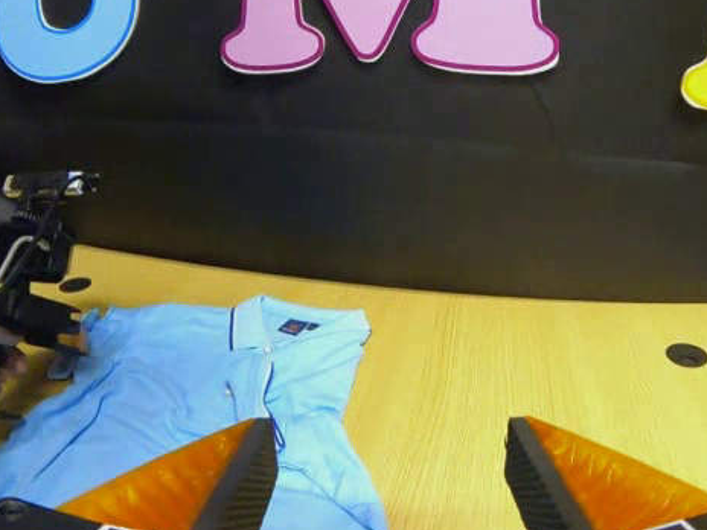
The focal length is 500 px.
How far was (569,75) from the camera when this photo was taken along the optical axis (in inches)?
16.78

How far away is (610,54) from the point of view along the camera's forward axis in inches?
15.82

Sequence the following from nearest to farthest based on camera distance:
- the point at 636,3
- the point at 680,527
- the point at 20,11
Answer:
the point at 680,527 < the point at 636,3 < the point at 20,11

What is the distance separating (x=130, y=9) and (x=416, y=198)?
41.9 cm

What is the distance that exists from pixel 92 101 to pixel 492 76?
50.4cm

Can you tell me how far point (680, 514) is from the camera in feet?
0.254

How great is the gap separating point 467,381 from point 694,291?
0.368m

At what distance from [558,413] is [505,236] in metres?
0.255

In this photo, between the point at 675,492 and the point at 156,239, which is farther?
the point at 156,239

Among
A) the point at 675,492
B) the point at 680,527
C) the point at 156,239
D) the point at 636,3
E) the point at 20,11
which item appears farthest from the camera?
the point at 156,239

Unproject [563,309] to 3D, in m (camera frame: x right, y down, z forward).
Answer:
(0.262, 0.070, 0.574)

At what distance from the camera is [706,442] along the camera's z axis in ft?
1.028

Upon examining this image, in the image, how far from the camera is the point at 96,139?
0.591 meters

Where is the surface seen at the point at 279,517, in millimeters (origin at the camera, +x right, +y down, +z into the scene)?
(-54, 202, 299)

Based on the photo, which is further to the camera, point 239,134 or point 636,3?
point 239,134

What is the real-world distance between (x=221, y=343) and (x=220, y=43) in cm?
37.8

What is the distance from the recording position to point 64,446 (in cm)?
35.0

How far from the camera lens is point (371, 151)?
528 mm

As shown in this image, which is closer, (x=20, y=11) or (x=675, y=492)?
(x=675, y=492)

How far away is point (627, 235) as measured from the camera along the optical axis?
20.54 inches

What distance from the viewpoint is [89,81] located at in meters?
0.524

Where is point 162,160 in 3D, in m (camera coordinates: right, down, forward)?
(-0.253, -0.149, 0.593)

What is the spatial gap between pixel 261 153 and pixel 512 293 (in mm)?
376
